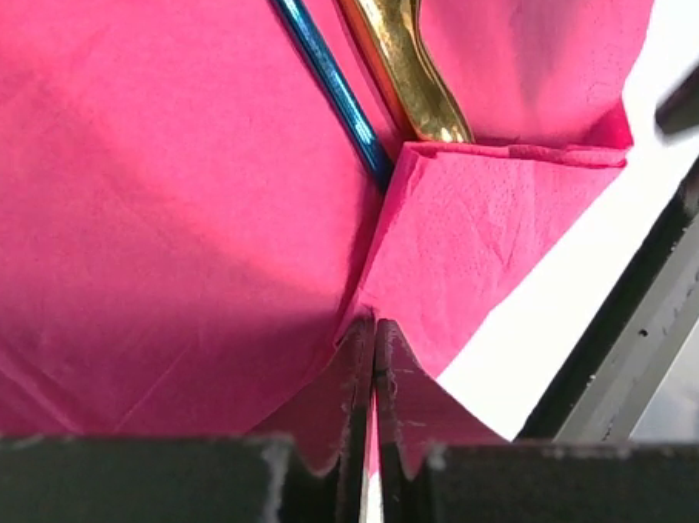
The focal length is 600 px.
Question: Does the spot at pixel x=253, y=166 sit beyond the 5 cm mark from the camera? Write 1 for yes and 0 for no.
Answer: 1

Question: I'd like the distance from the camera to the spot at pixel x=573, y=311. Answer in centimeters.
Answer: Roughly 25.5 cm

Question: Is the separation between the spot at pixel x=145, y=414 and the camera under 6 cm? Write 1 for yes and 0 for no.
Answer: 0

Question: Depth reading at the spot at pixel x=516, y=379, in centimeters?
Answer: Roughly 23.7 cm

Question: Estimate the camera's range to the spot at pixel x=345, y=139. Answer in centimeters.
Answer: Roughly 12.4 cm

